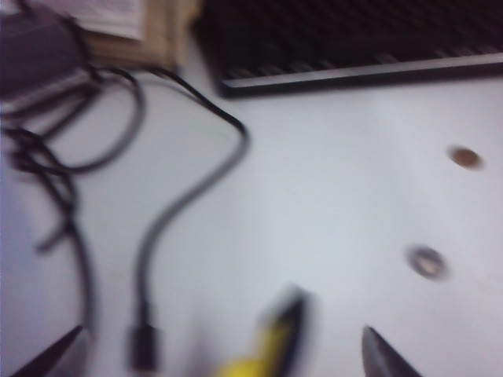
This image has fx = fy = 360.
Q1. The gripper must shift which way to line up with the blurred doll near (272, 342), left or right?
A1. right

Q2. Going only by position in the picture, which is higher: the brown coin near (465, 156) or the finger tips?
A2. the brown coin near (465, 156)

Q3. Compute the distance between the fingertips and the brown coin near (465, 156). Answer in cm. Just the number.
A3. 21.7

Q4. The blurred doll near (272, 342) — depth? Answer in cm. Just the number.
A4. 9.5

